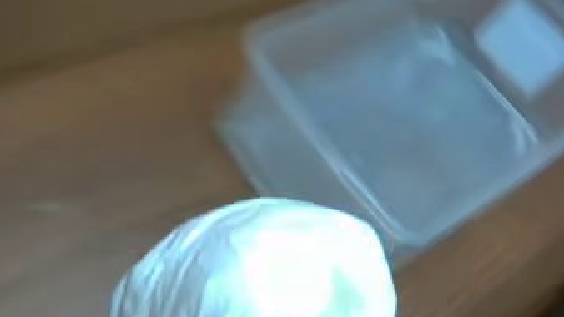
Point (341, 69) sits 0.544 meters from the camera.
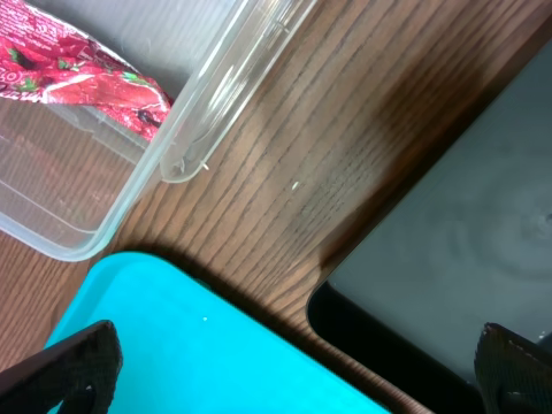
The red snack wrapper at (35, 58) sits 0.200 meters from the camera.
